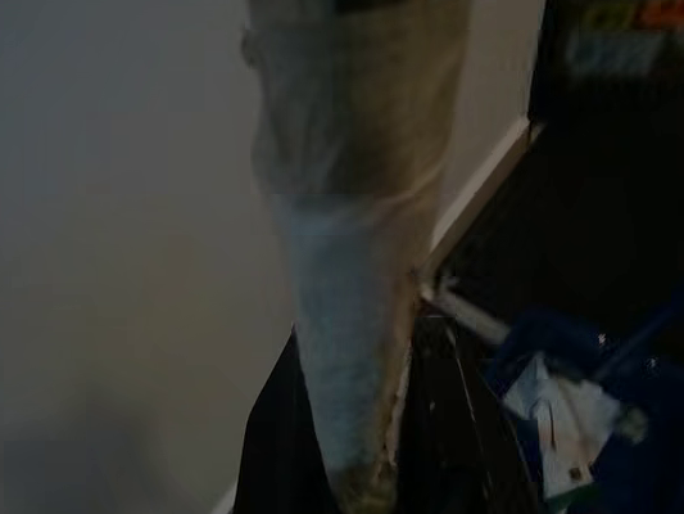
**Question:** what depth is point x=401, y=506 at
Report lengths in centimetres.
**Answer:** 7.3 cm from the camera.

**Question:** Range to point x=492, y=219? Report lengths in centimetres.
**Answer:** 82.8 cm.

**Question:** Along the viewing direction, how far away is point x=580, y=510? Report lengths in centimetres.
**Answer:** Estimated at 62.1 cm.

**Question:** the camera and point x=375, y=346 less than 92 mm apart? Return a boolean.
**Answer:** true

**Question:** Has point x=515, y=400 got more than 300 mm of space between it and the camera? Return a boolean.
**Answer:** true

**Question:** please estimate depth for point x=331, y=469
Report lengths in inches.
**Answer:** Somewhere near 2.6 in.

